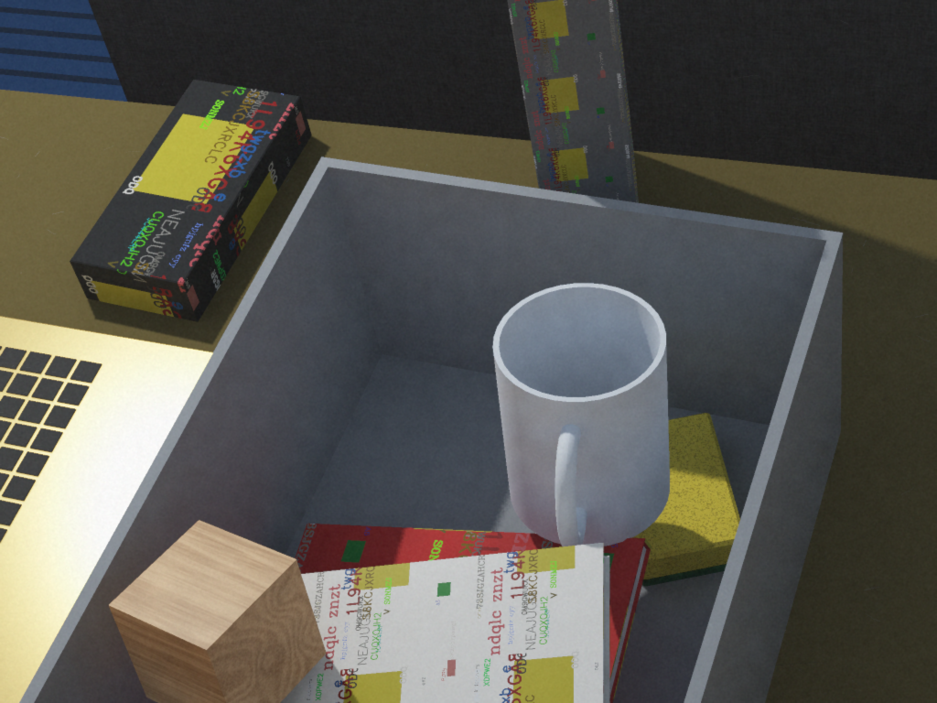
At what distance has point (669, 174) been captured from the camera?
1226mm

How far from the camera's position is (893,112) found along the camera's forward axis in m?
1.471

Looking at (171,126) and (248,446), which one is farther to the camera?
(171,126)

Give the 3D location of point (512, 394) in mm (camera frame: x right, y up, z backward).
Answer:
(22, -21, -884)

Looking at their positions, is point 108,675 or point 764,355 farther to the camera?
point 764,355

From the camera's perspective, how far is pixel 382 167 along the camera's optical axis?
3.356ft

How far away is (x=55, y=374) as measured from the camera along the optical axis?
46.17 inches

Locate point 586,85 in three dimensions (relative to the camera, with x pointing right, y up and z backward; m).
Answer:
(0.063, 0.142, -0.964)

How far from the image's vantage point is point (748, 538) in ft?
2.710

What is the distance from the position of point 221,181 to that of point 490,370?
24.5 centimetres

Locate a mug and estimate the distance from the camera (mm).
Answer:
[588,431], 877 mm

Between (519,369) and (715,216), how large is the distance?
0.134 meters

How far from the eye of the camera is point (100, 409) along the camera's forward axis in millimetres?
1149

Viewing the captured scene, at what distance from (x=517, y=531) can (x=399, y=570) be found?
0.578ft

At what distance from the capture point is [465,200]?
101.1 centimetres

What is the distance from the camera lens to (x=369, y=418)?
1123 mm

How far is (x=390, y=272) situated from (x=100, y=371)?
0.218 m

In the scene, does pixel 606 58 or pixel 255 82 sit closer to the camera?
pixel 606 58

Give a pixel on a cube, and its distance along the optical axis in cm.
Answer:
(219, 621), 81.0 cm
